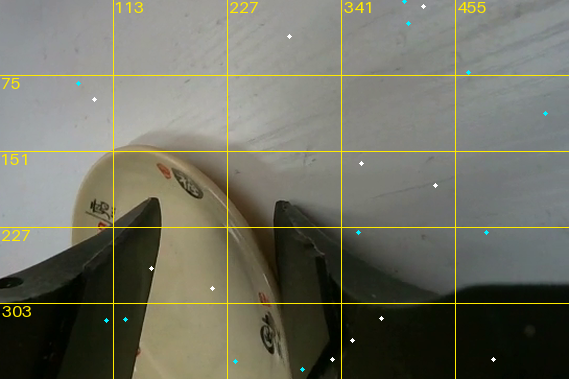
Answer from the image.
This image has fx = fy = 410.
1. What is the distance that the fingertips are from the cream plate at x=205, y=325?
69 millimeters
